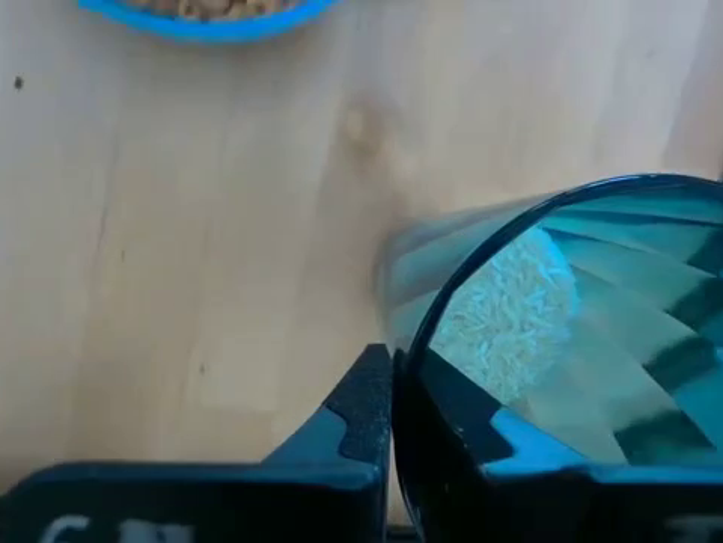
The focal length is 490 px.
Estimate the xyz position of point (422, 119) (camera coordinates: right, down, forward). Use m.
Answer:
(0.031, -0.077, 0.249)

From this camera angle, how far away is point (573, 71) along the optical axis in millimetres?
265

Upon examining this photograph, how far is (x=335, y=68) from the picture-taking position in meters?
0.234

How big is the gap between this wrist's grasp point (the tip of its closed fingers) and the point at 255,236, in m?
0.145

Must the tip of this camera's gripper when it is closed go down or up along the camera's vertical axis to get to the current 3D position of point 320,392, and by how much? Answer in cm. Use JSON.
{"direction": "down", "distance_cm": 4.4}

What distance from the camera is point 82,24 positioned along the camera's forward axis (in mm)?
204

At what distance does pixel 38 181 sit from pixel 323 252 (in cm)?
13.2

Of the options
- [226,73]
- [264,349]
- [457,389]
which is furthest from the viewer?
[264,349]

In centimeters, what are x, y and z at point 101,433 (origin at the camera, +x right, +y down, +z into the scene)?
(-12.7, 7.9, 23.3)

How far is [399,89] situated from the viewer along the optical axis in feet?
0.798

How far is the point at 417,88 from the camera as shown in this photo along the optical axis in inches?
9.67

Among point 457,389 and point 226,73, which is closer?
point 457,389

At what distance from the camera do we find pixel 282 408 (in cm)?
25.4

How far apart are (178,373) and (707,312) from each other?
215 millimetres

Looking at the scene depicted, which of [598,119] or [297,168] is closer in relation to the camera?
[297,168]

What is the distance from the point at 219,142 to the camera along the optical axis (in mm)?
226

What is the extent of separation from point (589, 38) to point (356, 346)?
8.15 inches

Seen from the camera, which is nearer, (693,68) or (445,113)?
(445,113)

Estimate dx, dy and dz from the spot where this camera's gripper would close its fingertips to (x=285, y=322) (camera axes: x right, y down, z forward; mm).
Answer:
(-46, 6, 138)

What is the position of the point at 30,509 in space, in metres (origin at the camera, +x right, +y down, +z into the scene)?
(-0.025, 0.018, 0.035)

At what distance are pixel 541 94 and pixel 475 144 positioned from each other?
46mm

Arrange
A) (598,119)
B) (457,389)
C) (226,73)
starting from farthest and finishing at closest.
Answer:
1. (598,119)
2. (226,73)
3. (457,389)

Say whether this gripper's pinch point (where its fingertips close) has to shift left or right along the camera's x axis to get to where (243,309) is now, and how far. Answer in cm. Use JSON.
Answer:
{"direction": "left", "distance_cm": 6.6}

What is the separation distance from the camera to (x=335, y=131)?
0.238 meters

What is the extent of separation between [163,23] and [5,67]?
0.318ft

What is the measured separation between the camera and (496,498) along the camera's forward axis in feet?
0.172

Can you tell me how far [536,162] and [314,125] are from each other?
124 millimetres
